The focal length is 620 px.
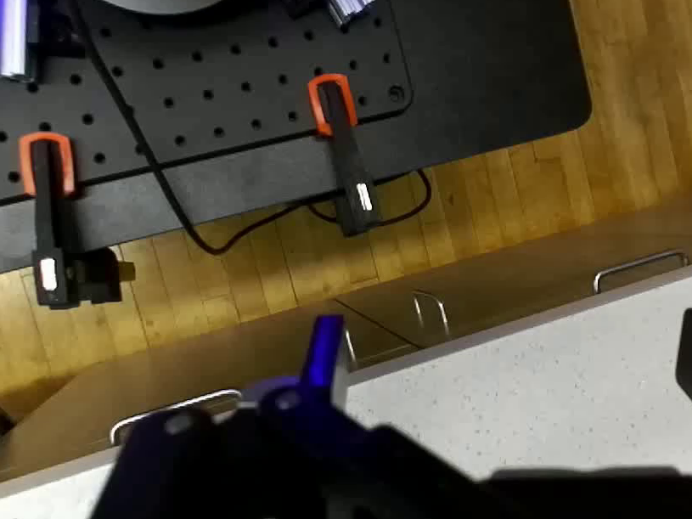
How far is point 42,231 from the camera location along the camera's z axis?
0.39m

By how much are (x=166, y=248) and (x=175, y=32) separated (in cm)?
90.9

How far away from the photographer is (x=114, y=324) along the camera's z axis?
1273mm

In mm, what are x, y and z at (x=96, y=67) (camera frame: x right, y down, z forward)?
(-148, -114, 388)

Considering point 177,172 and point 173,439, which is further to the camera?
point 177,172

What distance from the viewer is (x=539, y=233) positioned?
1376 mm

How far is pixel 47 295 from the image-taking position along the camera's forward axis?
15.13 inches

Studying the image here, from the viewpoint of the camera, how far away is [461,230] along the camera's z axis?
53.21 inches

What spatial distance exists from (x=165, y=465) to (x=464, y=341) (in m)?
0.36

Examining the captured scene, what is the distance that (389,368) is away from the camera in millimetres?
423

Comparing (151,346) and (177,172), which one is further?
(151,346)

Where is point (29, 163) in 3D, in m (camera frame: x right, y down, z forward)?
(-0.195, -0.059, 0.406)

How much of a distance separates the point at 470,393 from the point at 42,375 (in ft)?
3.54

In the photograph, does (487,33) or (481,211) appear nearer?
(487,33)

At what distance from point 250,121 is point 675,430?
0.38 m

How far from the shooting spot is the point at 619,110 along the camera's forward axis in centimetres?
140.2

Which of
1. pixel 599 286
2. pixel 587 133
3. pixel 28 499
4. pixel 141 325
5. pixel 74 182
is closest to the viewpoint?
pixel 28 499

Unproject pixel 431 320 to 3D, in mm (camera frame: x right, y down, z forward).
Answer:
(94, 67, 674)

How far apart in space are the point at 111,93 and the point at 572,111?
0.33 m

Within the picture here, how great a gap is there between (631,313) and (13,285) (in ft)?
3.84

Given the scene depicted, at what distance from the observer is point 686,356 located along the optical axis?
0.488ft

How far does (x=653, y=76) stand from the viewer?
4.636ft

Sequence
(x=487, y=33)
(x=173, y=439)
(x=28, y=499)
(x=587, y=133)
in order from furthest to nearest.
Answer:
1. (x=587, y=133)
2. (x=487, y=33)
3. (x=28, y=499)
4. (x=173, y=439)
